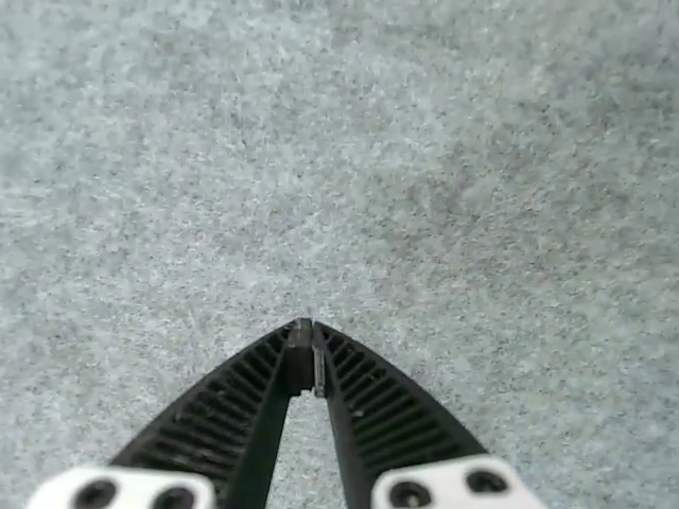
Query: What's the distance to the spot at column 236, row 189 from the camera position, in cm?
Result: 15.7 centimetres.
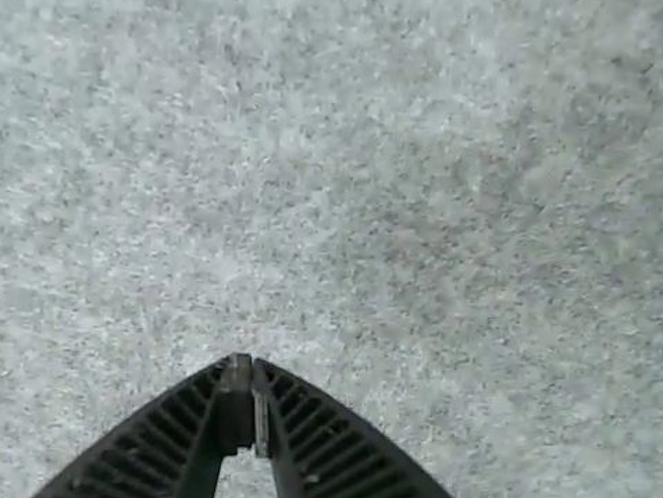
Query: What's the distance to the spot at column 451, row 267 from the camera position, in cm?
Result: 16.1 centimetres.
